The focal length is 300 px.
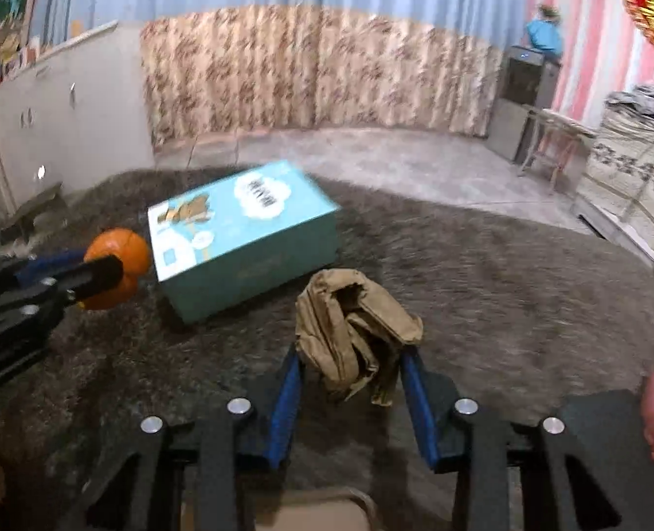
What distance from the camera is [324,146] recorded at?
5.867 ft

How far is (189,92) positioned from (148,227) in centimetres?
192.8

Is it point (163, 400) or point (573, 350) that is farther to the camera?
point (573, 350)

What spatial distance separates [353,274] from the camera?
0.105 m

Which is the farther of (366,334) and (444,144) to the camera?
(444,144)

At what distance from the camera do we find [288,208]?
6.64 inches

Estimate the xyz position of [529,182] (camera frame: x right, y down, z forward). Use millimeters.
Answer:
(1417, -598, 1720)

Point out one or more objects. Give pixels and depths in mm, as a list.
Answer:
- crumpled brown paper (355, 332): 103 mm
- grey rug (497, 292): 188 mm

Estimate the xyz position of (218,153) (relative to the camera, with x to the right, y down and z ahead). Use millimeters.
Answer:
(-664, -669, 1649)

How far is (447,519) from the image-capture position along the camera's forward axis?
0.090 m

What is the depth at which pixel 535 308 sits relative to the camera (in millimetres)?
178

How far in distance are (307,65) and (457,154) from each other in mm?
1224

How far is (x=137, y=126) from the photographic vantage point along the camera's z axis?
1378 millimetres

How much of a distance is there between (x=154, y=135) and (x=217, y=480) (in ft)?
7.250

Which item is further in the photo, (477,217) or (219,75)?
(219,75)

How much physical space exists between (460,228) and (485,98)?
2.621 meters

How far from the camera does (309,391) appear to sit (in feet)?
0.452

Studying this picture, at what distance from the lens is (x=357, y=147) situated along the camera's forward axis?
1.814 meters
